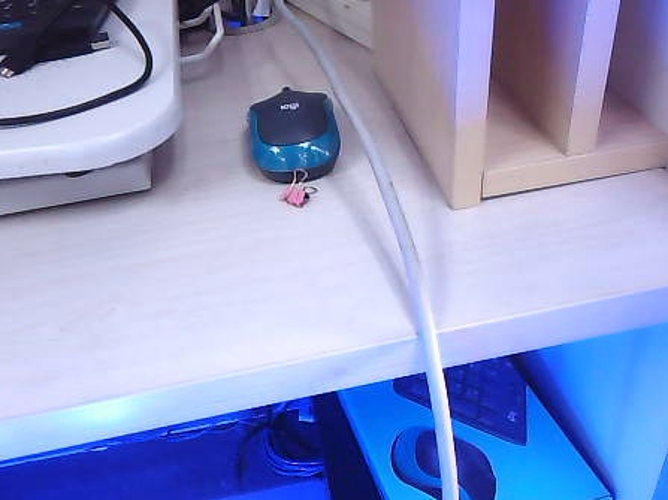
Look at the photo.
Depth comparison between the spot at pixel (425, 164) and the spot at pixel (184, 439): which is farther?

the spot at pixel (184, 439)

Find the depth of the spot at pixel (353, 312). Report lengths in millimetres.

320 mm

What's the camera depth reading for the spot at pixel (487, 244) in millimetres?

350 mm

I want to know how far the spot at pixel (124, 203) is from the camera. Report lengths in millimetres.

410 mm

